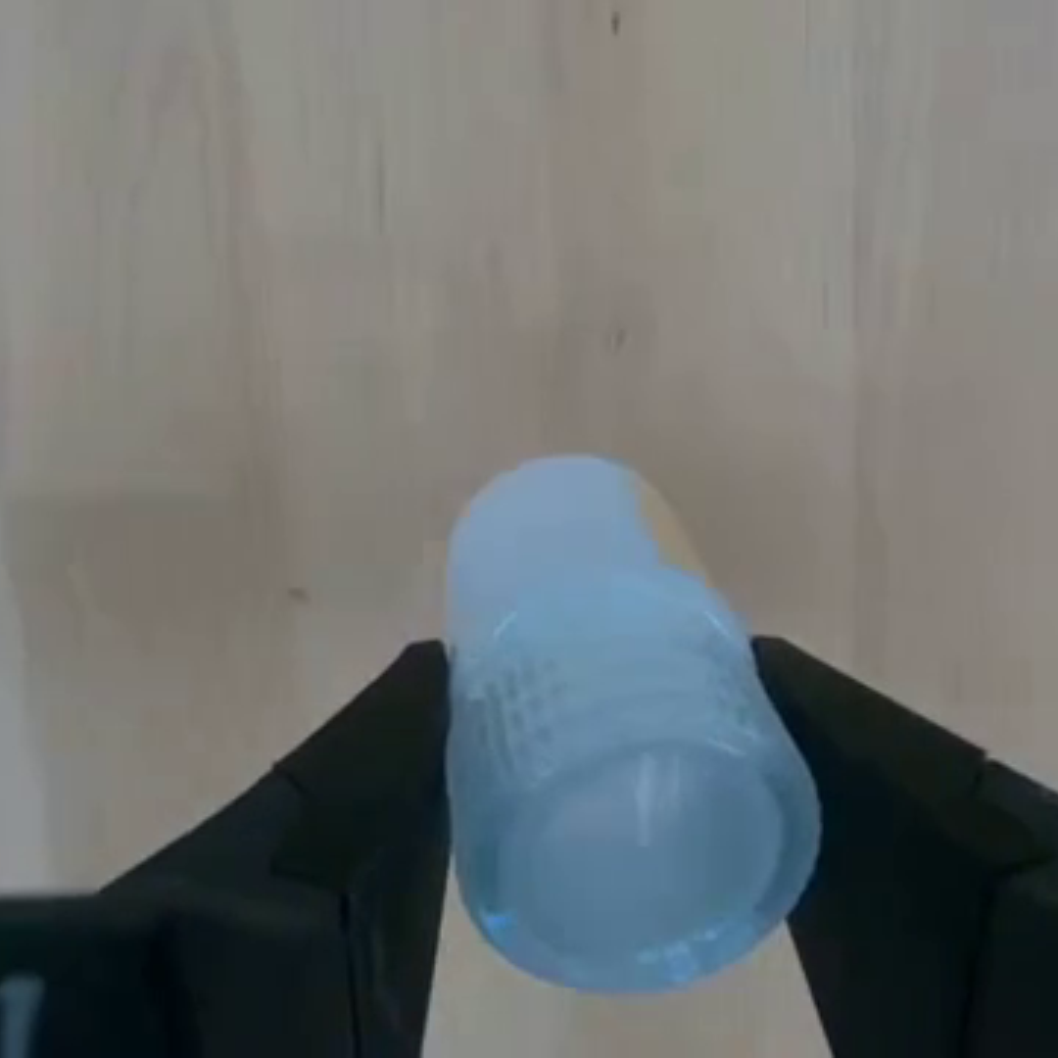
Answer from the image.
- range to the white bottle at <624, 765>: 7.7 cm
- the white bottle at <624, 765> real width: 2.9 cm
